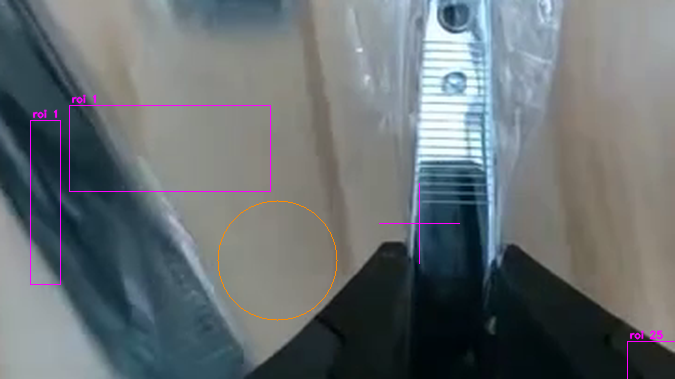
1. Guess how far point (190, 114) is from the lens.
0.135 m.
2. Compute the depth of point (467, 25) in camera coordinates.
0.099 m.
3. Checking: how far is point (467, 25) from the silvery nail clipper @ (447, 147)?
0.021 m.
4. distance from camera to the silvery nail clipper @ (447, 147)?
0.099 m.
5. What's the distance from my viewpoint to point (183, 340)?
0.143 m.
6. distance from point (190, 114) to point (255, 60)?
0.019 m.
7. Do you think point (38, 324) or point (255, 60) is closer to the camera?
Point (255, 60).
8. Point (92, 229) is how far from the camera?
0.146 m.
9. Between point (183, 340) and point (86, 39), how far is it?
0.071 m.
